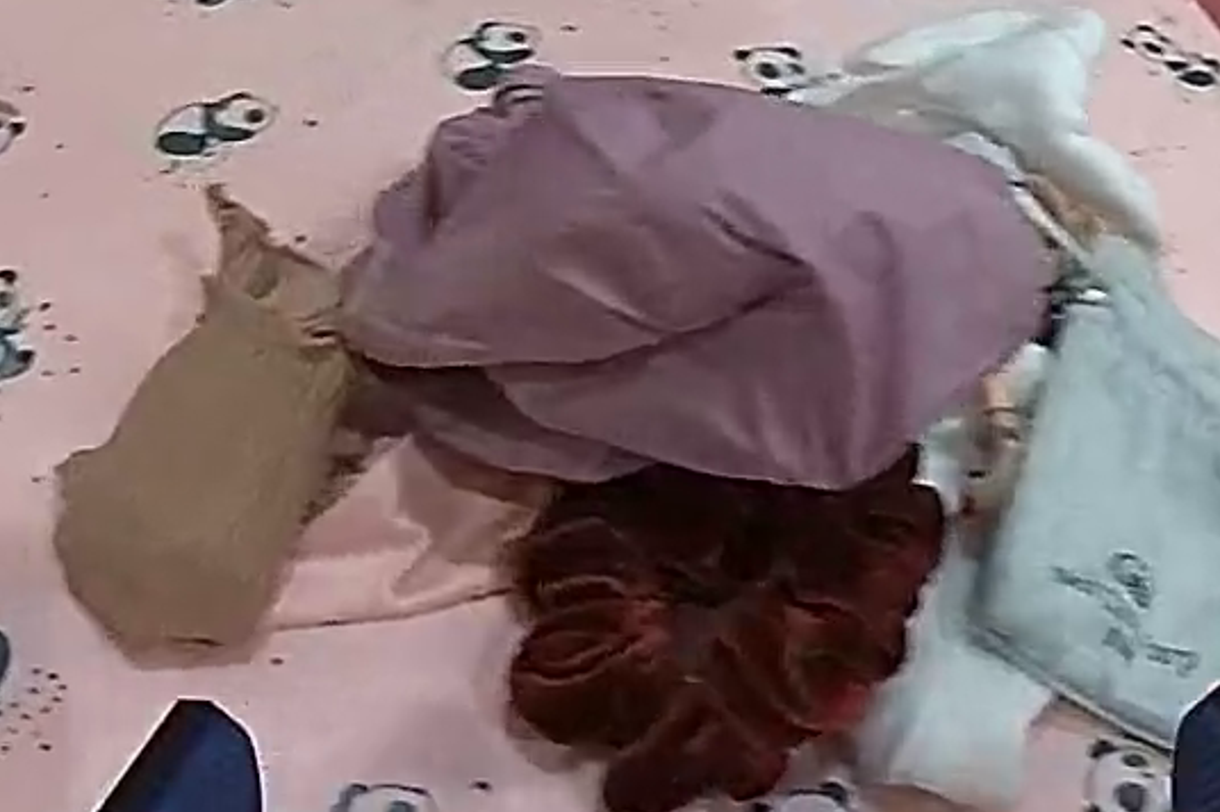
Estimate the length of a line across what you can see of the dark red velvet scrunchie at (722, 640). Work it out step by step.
Physical span ≈ 6.8 cm
Opposite edges: (515, 651), (906, 637)
Span in pixels = √((906 − 515)² + (651 − 637)²) = 391 px
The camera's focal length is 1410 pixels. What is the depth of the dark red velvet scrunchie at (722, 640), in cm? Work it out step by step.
Distance from the camera = focal length × physical span / span in pixels = 1410 × 6.8 / 391 = 24.5 cm
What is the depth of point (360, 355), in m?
0.257
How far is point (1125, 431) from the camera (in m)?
0.280
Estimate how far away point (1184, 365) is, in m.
0.294
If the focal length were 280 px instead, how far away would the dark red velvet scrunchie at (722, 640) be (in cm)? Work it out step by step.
Distance from the camera = focal length × physical span / span in pixels = 280 × 6.8 / 391 = 4.9 cm
